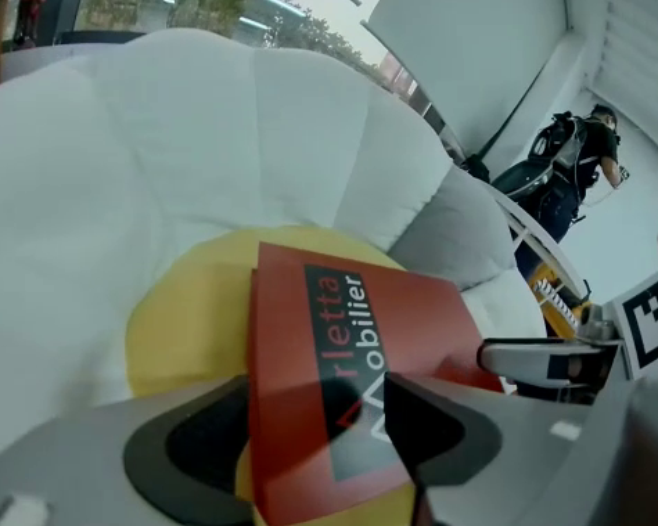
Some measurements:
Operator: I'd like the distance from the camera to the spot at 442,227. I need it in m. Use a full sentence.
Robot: In this image, the depth of the spot at 442,227 is roughly 0.375 meters.
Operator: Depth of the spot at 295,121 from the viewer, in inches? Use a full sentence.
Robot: The distance from the camera to the spot at 295,121 is 11.6 inches.
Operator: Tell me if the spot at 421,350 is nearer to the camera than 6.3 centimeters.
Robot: Nope.
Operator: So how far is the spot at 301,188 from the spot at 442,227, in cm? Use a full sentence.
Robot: Measured in 3D, the distance from the spot at 301,188 to the spot at 442,227 is 27.1 centimeters.
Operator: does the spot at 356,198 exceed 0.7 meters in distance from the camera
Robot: Nope.
